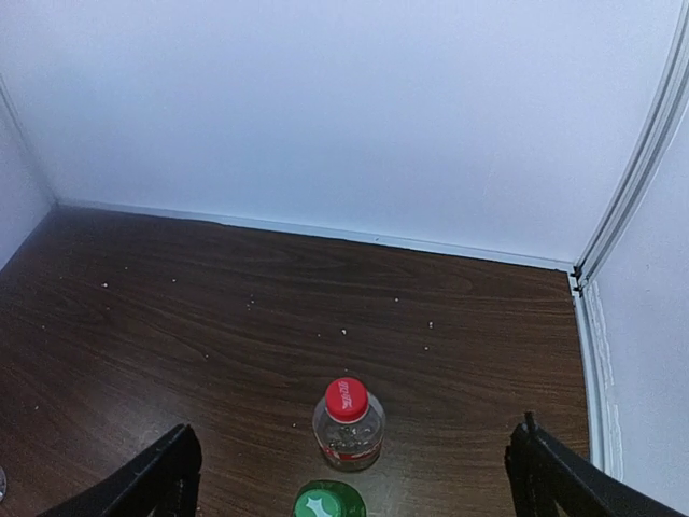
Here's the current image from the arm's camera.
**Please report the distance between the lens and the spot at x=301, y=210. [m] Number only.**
0.588

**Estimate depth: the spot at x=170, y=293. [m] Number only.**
0.509

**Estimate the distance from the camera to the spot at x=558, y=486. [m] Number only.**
0.064

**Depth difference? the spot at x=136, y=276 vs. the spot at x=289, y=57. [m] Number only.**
0.124

